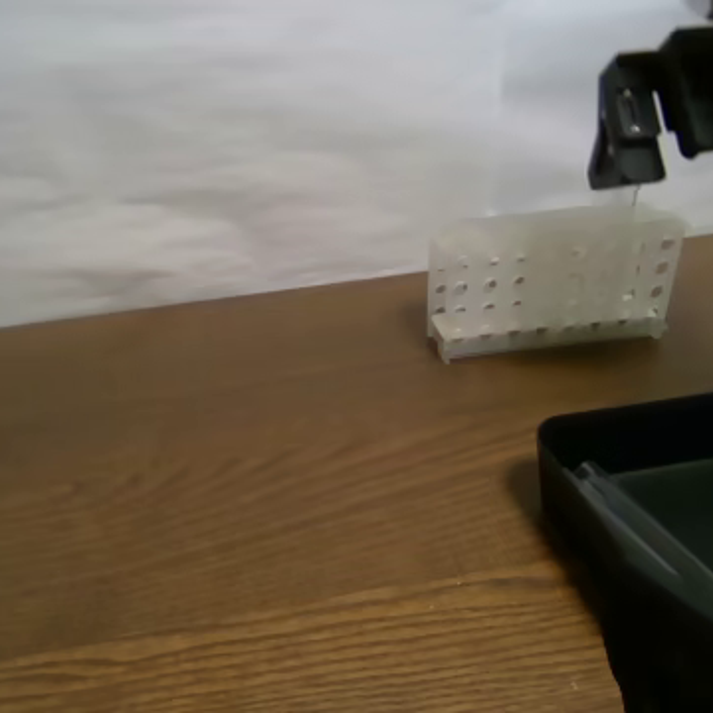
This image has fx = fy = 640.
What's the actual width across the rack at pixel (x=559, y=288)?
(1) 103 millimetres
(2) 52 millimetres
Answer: (1)
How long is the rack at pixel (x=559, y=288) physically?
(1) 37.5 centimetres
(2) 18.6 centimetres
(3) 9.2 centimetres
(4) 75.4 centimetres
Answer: (2)
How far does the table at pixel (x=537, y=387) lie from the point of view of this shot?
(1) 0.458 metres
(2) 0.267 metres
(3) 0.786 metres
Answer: (1)
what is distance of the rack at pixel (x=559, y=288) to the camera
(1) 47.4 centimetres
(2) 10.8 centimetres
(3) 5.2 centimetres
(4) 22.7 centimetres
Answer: (1)
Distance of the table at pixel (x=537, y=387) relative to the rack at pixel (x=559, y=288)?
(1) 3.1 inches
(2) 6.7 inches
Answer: (1)
